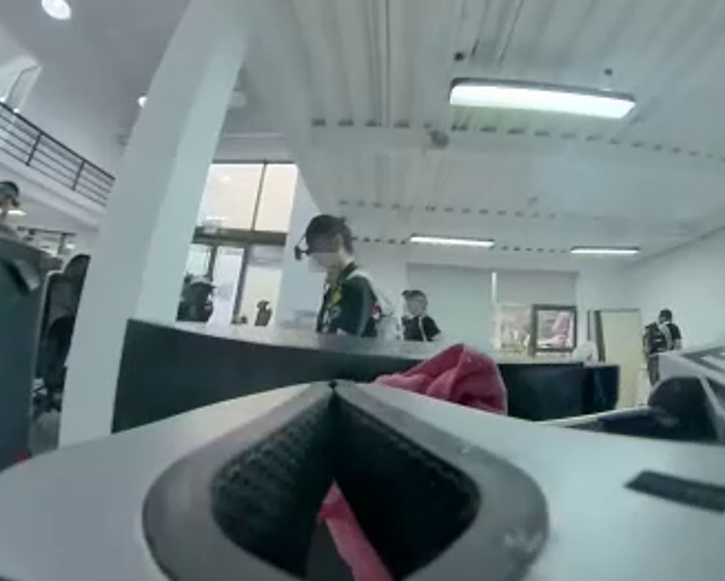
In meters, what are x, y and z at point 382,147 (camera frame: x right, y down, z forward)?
(0.185, -1.187, 2.625)

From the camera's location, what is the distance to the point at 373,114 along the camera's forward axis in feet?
8.16

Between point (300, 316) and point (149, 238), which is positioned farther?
point (300, 316)

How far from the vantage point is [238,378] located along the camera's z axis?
0.23m

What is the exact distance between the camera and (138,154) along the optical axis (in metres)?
0.94

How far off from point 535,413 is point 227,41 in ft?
4.99

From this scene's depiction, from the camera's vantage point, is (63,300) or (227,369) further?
(63,300)

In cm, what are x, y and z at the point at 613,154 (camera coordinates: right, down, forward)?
(235.1, -113.6, 256.9)

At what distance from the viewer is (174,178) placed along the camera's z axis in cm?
93.2

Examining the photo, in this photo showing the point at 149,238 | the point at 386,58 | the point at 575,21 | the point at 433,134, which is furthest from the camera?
the point at 433,134

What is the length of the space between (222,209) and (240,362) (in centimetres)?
715.5

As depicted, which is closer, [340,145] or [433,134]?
[433,134]

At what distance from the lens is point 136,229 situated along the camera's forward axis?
897 mm

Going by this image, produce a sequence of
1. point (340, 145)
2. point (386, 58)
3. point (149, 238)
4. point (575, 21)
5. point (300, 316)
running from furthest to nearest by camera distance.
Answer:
point (300, 316), point (340, 145), point (386, 58), point (575, 21), point (149, 238)

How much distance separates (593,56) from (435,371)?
8.387 feet

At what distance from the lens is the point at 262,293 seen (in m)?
6.35

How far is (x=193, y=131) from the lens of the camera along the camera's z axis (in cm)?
98.5

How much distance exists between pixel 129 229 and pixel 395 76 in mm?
1994

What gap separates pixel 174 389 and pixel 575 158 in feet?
10.99

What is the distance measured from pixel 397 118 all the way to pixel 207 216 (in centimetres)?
541.6

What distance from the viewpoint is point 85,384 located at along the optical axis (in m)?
0.85

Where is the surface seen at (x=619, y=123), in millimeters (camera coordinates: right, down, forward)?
(2230, -1290, 2258)

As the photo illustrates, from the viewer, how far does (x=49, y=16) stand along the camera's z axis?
274.7 cm
